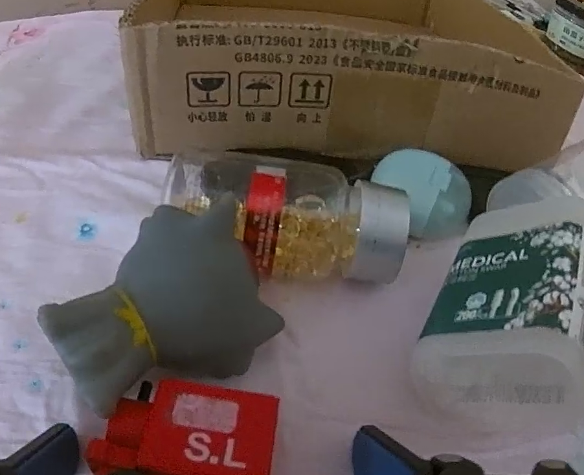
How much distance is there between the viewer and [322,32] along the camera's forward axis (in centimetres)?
20.4

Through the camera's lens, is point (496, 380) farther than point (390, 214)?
No

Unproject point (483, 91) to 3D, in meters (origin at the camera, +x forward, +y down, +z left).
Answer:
(0.231, -0.079, -0.101)

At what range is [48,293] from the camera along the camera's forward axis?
17.6 centimetres

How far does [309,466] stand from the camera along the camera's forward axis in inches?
5.58

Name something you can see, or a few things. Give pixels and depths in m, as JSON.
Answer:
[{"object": "capsule bottle", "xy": [287, 224], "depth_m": 0.170}, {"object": "open cardboard box", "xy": [352, 82], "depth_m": 0.224}, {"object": "pale blue case", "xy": [420, 192], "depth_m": 0.219}, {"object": "red toy train", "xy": [187, 464], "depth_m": 0.111}, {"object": "grey soft toy", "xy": [157, 303], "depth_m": 0.133}]

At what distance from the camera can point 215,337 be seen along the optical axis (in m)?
0.138

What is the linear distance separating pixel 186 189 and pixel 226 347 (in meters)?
0.063

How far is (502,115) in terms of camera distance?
24.2 centimetres

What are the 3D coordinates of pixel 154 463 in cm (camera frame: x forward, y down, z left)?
(11.0, 5.7, 3.4)

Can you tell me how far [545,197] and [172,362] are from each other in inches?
6.38

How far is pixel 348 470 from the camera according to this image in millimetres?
142

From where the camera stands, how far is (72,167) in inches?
9.12

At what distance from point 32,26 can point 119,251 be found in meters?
0.321

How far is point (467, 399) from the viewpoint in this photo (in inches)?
5.87

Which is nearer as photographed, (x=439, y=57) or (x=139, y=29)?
(x=139, y=29)

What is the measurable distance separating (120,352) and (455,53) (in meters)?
0.200

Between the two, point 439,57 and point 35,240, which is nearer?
point 35,240
